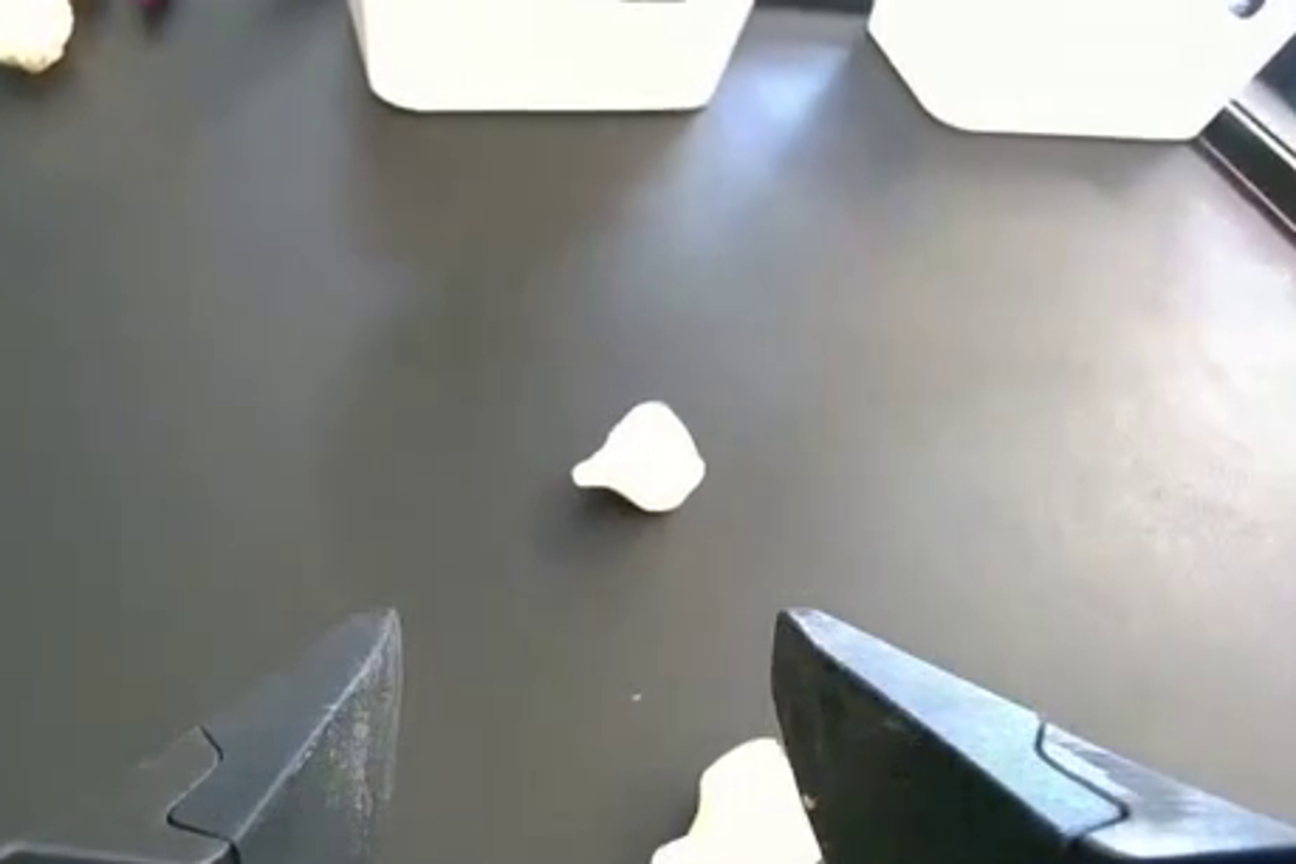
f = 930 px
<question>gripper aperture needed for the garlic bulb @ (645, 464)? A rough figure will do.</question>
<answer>That'd be about 3 centimeters.</answer>
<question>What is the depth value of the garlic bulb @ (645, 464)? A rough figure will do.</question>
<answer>Somewhere near 30 centimeters.</answer>
